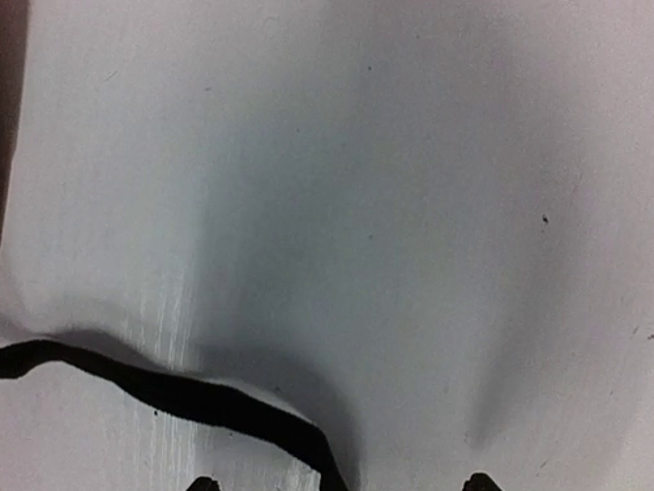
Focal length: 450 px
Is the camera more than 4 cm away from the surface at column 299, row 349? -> yep
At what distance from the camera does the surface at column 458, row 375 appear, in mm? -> roughly 96 mm
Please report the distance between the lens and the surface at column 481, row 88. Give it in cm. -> roughly 9.0 cm
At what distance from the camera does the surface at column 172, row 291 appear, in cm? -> roughly 10.3 cm
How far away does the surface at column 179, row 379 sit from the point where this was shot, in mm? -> roughly 105 mm
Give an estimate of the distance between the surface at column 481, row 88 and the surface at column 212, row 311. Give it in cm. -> roughly 7.9 cm
